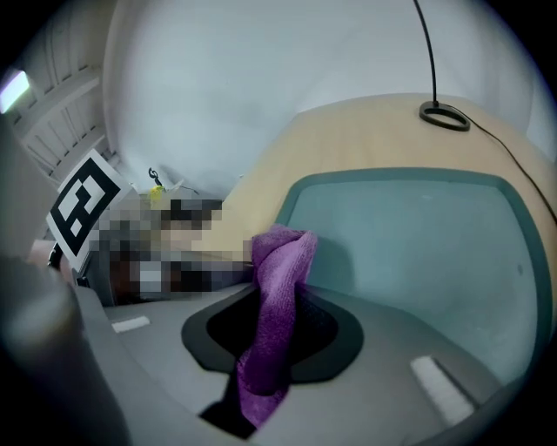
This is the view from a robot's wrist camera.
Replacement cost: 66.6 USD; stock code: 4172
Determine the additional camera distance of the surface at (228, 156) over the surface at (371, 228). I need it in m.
0.951 m behind.

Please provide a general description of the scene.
A gripper in the foreground holds a purple cloth beside a teal-rimmed tray on a pale wooden table. A black ring-shaped base with a thin cable stands towards the back of the table, in front of a plain pale wall. A black and white square marker is visible on the left, near an area that has been pixelated.

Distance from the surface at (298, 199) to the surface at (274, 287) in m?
I get 0.132 m.

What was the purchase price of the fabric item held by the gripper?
The purchase price cannot be determined from the photo.

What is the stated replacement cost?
66.6 USD

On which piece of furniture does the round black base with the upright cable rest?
On the pale wooden table.

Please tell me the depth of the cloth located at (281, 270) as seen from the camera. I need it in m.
0.096 m, roughly.

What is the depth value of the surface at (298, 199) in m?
Roughly 0.190 m from the viewpoint.

